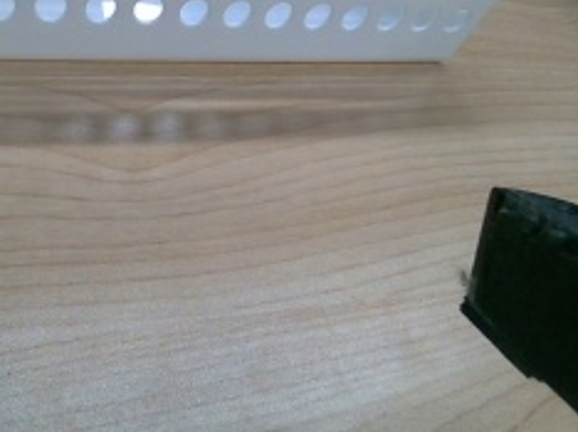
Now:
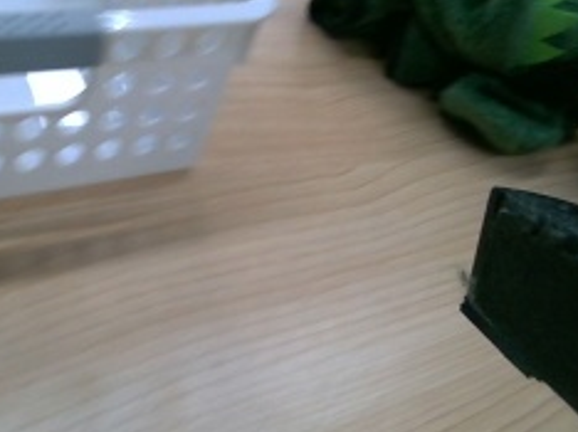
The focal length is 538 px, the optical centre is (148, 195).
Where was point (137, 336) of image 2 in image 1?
[433, 207]
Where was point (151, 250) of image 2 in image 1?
[426, 131]
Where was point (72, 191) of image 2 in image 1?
[332, 65]
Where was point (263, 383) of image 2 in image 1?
hidden
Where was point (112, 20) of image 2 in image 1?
out of view
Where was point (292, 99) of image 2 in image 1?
[528, 13]
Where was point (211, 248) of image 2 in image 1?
[483, 138]
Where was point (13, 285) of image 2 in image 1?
[298, 142]
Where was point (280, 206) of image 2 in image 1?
[542, 109]
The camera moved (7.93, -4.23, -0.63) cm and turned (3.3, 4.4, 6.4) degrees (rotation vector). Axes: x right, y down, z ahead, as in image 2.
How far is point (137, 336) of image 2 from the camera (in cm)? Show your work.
In image 1: (433, 207)
Lens distortion: small
Without the rotation = (433, 207) rotated by (-3.3, -4.4, -6.4) degrees = (384, 209)
Shift in x = 384 - 137 = 247 px
Pixels from centre = 384 - 148 = 236 px
Depth = (focal length * move right - pixels from centre * move ahead) / shift = (538 * 7.93 - 236 * (-0.63)) / 247 = (4266.34 - (-148.68)) / 247 = 4415.02 / 247 = 17.9 cm
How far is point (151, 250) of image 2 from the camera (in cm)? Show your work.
In image 1: (426, 131)
Lens distortion: small
Without the rotation = (426, 131) rotated by (-3.3, -4.4, -6.4) degrees = (367, 137)
Shift in x = 367 - 151 = 216 px
Pixels from centre = 367 - 148 = 219 px
Depth = (focal length * move right - pixels from centre * move ahead) / shift = (538 * 7.93 - 219 * (-0.63)) / 216 = (4266.34 - (-137.97)) / 216 = 4404.31 / 216 = 20.4 cm
